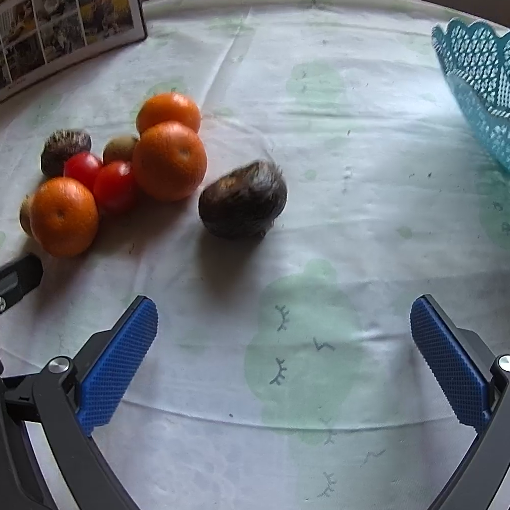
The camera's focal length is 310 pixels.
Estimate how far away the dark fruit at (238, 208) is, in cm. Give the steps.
Actual span ≈ 3.8 cm
Endpoints: (205, 227), (285, 182)
Span in pixels = √((285 − 205)² + (227 − 182)²) = 92 px
Depth = focal length × actual span ÷ span in pixels = 310 × 3.8 ÷ 92 = 12.8 cm
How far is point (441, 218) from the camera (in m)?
0.142
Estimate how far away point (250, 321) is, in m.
0.116
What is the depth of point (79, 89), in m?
0.217
